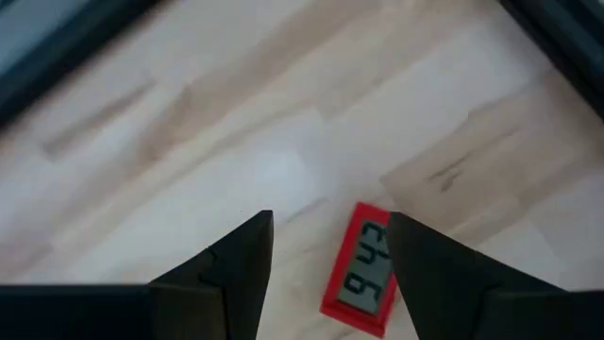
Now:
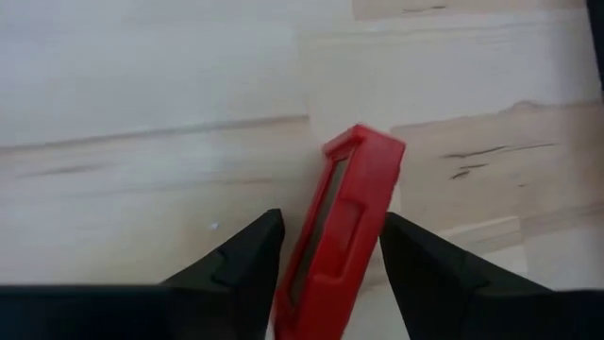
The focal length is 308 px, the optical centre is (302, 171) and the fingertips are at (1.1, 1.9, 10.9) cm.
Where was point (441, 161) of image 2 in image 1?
[428, 184]
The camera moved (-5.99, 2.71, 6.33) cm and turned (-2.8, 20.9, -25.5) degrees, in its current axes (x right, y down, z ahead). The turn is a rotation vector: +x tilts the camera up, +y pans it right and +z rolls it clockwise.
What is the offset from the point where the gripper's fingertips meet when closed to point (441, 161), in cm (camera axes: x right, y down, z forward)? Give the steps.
Match in image 1: (428, 184)
Lens distortion: small
Without the rotation = (428, 184) rotated by (2.8, -20.9, 25.5) degrees = (299, 194)
Disparity in x = 299 − 441 = -142 px
Pixels from centre = 299 − 302 = -3 px
Depth = (focal length × move right − pixels from centre × move ahead) ÷ disparity = (308 × (-5.99) − (-3) × 6.33) ÷ (-142) = (-1844.92 − (-18.99)) ÷ (-142) = -1825.93 ÷ (-142) = 12.9 cm
Right of the camera = (x − centre x) × depth ÷ focal length = (441 − 302) × 12.9 ÷ 308 = 5.8 cm
Down from the camera = (y − centre y) × depth ÷ focal length = (161 − 171) × 12.9 ÷ 308 = -0.4 cm
From the fingertips = (right, down, depth) − fingertips = (5.8, -0.4, 12.9) − (1.1, 1.9, 10.9) = (4.7, -2.3, 2.0) cm
Between the fingers? no
